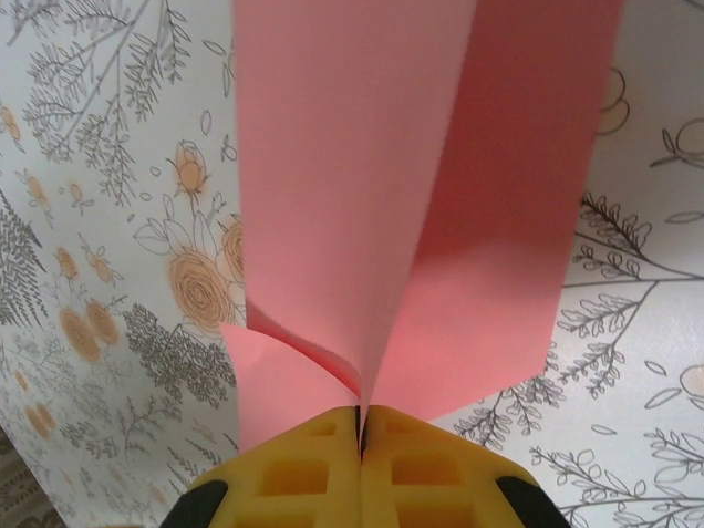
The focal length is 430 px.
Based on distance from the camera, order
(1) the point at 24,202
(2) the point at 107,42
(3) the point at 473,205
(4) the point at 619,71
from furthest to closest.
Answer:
(1) the point at 24,202 → (2) the point at 107,42 → (3) the point at 473,205 → (4) the point at 619,71

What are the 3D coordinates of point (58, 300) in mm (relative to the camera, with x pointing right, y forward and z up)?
(-189, 277, -23)

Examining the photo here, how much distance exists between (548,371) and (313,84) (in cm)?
10.2

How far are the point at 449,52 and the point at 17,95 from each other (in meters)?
0.217

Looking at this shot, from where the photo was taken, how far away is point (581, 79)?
0.088 metres

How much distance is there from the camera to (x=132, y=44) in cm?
15.4

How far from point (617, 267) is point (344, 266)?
7.5 cm

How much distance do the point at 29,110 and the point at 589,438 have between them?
26.9 centimetres

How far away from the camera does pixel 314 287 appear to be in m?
0.149

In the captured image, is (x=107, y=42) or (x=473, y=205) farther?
(x=107, y=42)

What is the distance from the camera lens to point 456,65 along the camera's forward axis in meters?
0.099

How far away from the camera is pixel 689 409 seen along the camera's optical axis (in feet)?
0.330

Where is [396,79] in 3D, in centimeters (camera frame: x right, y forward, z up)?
(1.1, 10.8, 4.6)

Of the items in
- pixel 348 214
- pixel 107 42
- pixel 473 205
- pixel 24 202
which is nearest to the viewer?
pixel 473 205

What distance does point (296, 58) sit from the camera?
0.121 m

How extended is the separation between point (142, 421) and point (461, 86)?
0.278m

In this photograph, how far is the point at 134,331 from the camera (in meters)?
0.236

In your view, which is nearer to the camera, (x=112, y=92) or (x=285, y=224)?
(x=285, y=224)

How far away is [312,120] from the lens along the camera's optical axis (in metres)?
0.126

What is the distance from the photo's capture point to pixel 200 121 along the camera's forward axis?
150mm

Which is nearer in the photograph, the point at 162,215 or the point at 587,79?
the point at 587,79

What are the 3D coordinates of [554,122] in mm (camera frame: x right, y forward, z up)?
(44, 93, 31)
